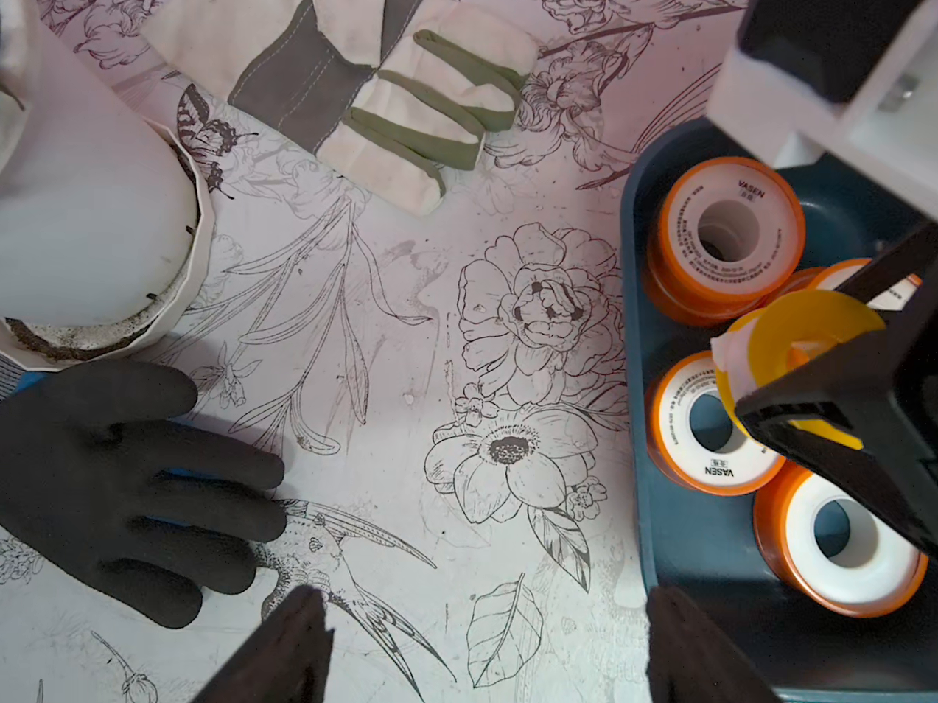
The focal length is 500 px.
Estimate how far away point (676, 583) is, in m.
0.270
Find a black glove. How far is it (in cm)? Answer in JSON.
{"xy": [78, 441], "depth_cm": 27.8}
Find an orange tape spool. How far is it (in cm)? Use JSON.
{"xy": [731, 231], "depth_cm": 27.3}
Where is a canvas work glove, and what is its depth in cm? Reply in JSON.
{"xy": [382, 72], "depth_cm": 33.7}
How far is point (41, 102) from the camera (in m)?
0.212
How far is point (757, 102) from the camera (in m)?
0.118
